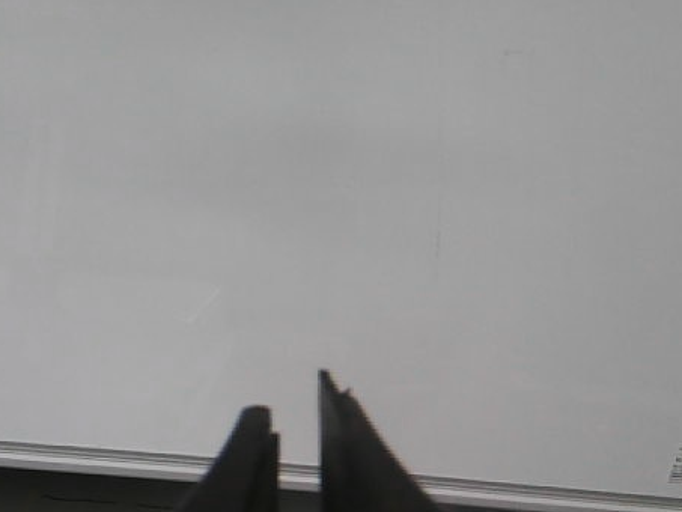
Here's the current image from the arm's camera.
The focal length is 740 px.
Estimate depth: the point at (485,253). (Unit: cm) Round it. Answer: Looks like 38 cm.
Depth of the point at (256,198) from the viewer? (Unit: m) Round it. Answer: About 0.36 m.
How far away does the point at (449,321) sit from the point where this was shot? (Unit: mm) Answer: Roughly 392 mm.
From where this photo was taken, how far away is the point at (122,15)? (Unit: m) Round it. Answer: About 0.32 m.
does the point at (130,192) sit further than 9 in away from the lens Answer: Yep
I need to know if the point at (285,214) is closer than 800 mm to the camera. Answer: Yep
